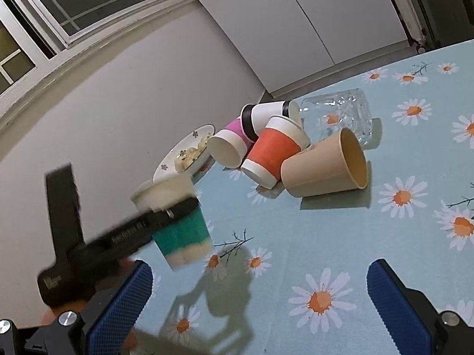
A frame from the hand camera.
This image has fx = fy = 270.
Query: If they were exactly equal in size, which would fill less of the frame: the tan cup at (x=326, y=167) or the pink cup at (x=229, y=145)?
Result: The pink cup.
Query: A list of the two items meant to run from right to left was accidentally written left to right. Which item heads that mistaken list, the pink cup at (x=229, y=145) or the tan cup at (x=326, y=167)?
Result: The pink cup.
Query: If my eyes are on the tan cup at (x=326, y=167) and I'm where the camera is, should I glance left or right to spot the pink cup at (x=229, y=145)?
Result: Left.
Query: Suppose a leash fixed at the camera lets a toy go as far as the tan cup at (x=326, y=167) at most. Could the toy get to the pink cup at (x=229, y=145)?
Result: No.
